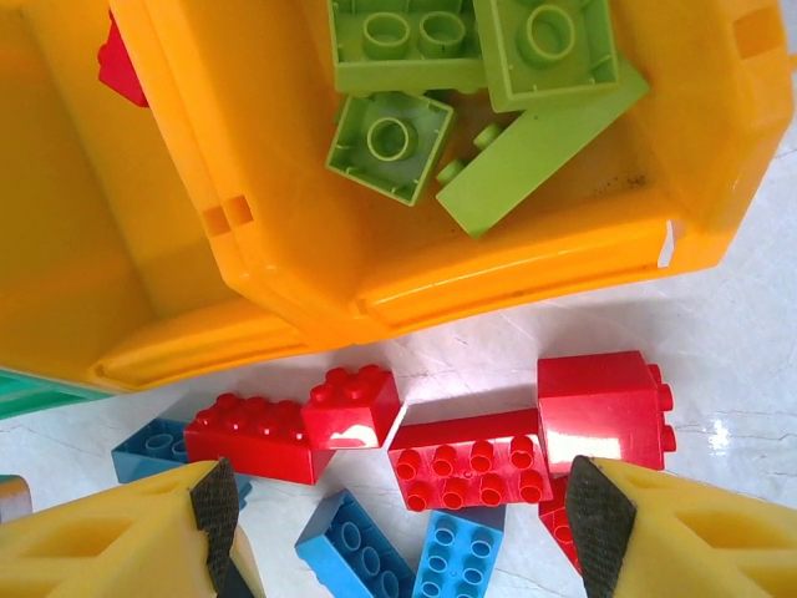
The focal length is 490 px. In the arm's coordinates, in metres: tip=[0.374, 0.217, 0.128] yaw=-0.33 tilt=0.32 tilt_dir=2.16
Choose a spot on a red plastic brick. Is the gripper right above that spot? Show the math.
Red plastic brick: pixel (471, 461)
Where the gripper would land: (469, 313)
Offset right in the picture ≈ 0.004 m
Offset up in the picture ≈ -0.056 m
Picture right, in the arm's axes = (cos(yaw), sin(yaw)) = (cos(-0.33), sin(-0.33)) = (0.946, -0.324)
Picture up, in the arm's axes = (-sin(yaw), cos(yaw)) = (0.324, 0.946)
Move = offset right * picture right + offset up * picture up = 0.004 * (0.946, -0.324) + (-0.056) * (0.324, 0.946) = (-0.014, -0.054) m
Goal = tip + move = (0.374, 0.217) + (-0.014, -0.054) = (0.360, 0.163) m
Distance to move = sqrt((-0.014)^2 + (-0.054)^2) = 0.056 m
Lined up (within 0.02 m)? 0.056 >= 0.02, so no
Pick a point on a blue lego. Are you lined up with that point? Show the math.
Blue lego: pixel (353, 560)
Where the gripper would land: (469, 313)
Offset right in the picture ≈ -0.048 m
Offset up in the picture ≈ -0.116 m
Picture right, in the arm's axes = (cos(yaw), sin(yaw)) = (cos(-0.33), sin(-0.33)) = (0.946, -0.324)
Picture up, in the arm's axes = (-sin(yaw), cos(yaw)) = (0.324, 0.946)
Move = offset right * picture right + offset up * picture up = -0.048 * (0.946, -0.324) + (-0.116) * (0.324, 0.946) = (-0.083, -0.094) m
Goal = tip + move = (0.374, 0.217) + (-0.083, -0.094) = (0.291, 0.123) m
Distance to move = sqrt((-0.083)^2 + (-0.094)^2) = 0.125 m
Lined up (within 0.02 m)? 0.125 >= 0.02, so no
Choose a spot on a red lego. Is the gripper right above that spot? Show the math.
Red lego: pixel (602, 404)
Where the gripper would land: (469, 313)
Offset right in the picture ≈ 0.048 m
Offset up in the picture ≈ -0.020 m
Picture right, in the arm's axes = (cos(yaw), sin(yaw)) = (cos(-0.33), sin(-0.33)) = (0.946, -0.324)
Picture up, in the arm's axes = (-sin(yaw), cos(yaw)) = (0.324, 0.946)
Move = offset right * picture right + offset up * picture up = 0.048 * (0.946, -0.324) + (-0.020) * (0.324, 0.946) = (0.039, -0.034) m
Goal = tip + move = (0.374, 0.217) + (0.039, -0.034) = (0.413, 0.183) m
Distance to move = sqrt(0.039^2 + (-0.034)^2) = 0.052 m
Lined up (within 0.02 m)? 0.052 >= 0.02, so no
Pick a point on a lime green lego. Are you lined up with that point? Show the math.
Lime green lego: pixel (549, 52)
Where the gripper would land: (469, 313)
Offset right in the picture ≈ 0.023 m
Offset up in the picture ≈ 0.086 m
Picture right, in the arm's axes = (cos(yaw), sin(yaw)) = (cos(-0.33), sin(-0.33)) = (0.946, -0.324)
Picture up, in the arm's axes = (-sin(yaw), cos(yaw)) = (0.324, 0.946)
Move = offset right * picture right + offset up * picture up = 0.023 * (0.946, -0.324) + 0.086 * (0.324, 0.946) = (0.050, 0.074) m
Goal = tip + move = (0.374, 0.217) + (0.050, 0.074) = (0.424, 0.291) m
Distance to move = sqrt(0.050^2 + 0.074^2) = 0.089 m
Lined up (within 0.02 m)? 0.089 >= 0.02, so no
